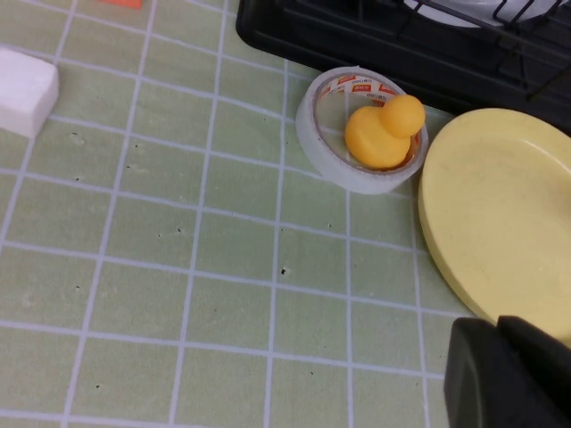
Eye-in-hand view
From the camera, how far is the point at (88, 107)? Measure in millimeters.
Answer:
~335 millimeters
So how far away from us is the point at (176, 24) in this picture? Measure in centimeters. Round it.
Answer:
~39 centimeters
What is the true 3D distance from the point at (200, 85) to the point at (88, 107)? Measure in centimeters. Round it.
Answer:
~8 centimeters
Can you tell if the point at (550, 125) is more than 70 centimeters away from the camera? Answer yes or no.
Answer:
No
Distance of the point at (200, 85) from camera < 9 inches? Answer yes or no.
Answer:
No
